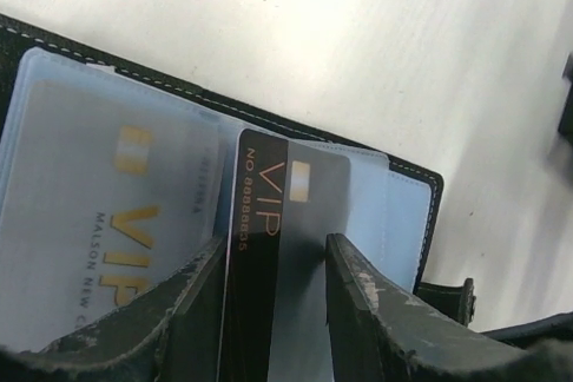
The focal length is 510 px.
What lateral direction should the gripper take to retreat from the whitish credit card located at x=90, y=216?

right

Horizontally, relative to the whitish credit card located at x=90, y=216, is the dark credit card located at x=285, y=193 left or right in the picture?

right

